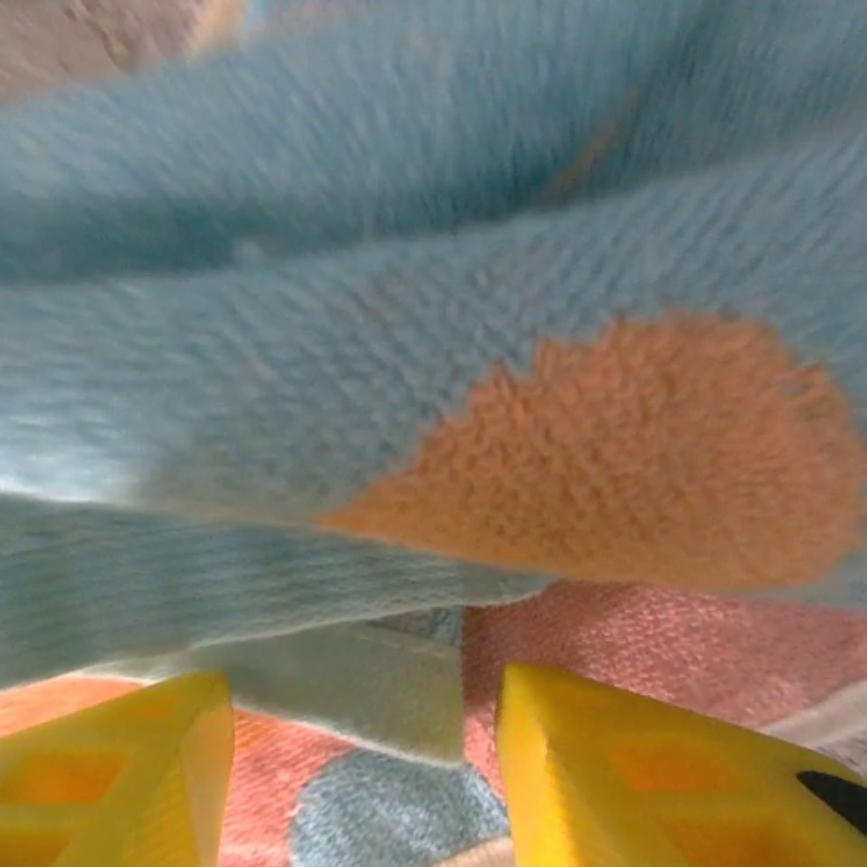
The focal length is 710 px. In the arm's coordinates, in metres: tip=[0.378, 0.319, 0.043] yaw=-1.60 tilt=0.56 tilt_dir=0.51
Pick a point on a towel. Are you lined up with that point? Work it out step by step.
Towel: pixel (409, 678)
Going straight down, the gripper lands at: (379, 684)
Error right in the picture ≈ 0.004 m
Error up in the picture ≈ 0.000 m
Picture right, in the arm's axes = (cos(yaw), sin(yaw)) = (cos(-1.60), sin(-1.60)) = (-0.029, -1.000)
Picture up, in the arm's axes = (-sin(yaw), cos(yaw)) = (1.000, -0.029)
Move = error right × picture right + error up × picture up = 0.004 × (-0.029, -1.000) + 0.000 × (1.000, -0.029) = (0.000, -0.004) m
Target = tip + move = (0.378, 0.319) + (0.000, -0.004) = (0.378, 0.315) m
Length of the move = √(0.000² + (-0.004)²) = 0.004 m
Lined up (within 0.02 m)? 0.004 < 0.02, so yes
